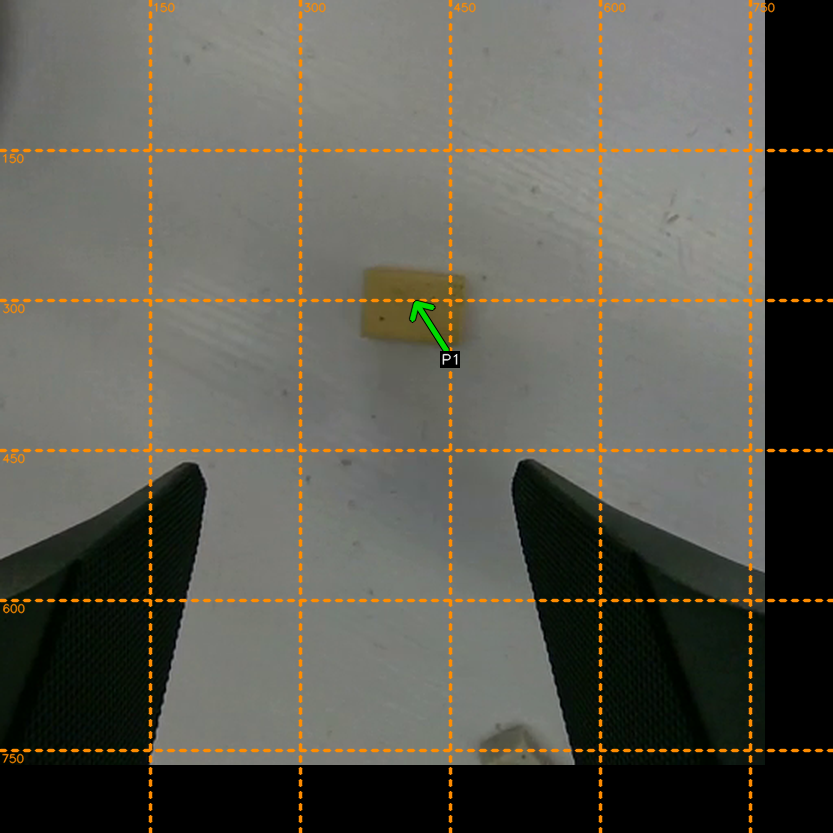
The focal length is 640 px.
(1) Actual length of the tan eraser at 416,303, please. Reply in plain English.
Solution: 33 millimeters.
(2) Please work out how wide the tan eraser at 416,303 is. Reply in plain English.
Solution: Maybe 23 millimeters.
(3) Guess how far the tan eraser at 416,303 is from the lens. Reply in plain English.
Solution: 204 millimeters or so.
